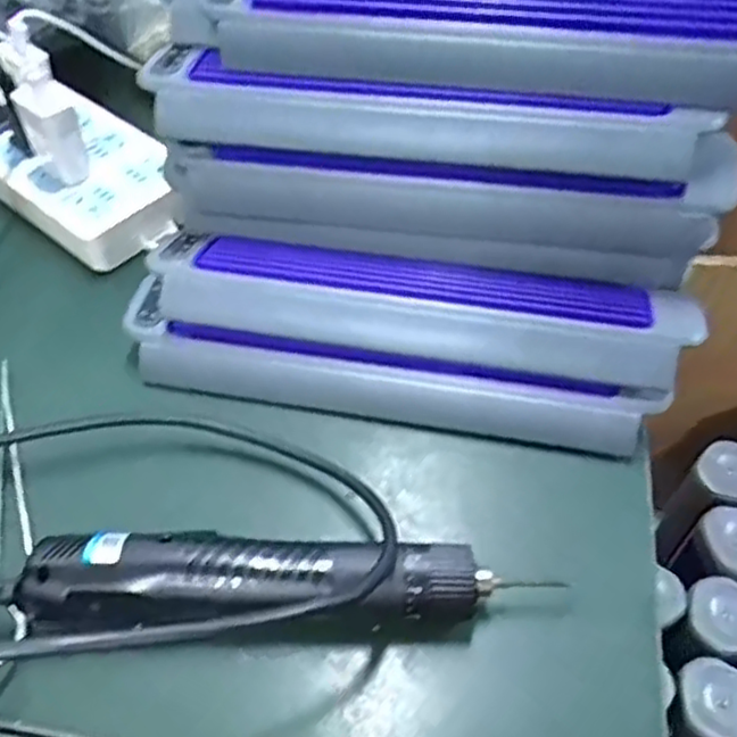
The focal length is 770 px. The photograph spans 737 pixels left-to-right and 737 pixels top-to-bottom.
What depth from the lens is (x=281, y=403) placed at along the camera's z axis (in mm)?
430

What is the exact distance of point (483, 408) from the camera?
0.410 meters

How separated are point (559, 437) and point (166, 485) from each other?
0.695 ft

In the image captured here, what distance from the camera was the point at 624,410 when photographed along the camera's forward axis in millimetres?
395

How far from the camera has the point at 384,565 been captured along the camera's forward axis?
13.05 inches

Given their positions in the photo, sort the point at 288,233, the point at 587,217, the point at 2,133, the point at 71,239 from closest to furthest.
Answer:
the point at 587,217
the point at 288,233
the point at 71,239
the point at 2,133

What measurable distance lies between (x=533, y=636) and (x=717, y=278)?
62.0cm

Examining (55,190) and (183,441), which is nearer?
(183,441)

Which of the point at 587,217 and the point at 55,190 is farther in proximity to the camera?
the point at 55,190

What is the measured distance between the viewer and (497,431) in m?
0.413

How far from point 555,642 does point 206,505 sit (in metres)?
0.189

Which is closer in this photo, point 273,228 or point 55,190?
point 273,228

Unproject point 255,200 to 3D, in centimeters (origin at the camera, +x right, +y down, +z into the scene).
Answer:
(-6.4, -9.5, 43.3)

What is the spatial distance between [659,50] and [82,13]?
44.1 centimetres

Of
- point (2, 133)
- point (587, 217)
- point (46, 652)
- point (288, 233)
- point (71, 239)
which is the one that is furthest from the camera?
point (2, 133)

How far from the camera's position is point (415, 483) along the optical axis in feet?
1.328

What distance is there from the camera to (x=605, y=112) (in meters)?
0.376

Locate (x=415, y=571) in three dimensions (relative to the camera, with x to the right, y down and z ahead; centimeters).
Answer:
(2.0, 8.8, 33.3)

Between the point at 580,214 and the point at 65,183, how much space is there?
1.095 feet

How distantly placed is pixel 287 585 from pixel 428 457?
113mm

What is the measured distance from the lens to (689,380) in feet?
3.354

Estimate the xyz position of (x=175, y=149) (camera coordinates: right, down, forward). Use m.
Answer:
(-0.108, -0.122, 0.428)

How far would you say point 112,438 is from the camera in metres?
0.422
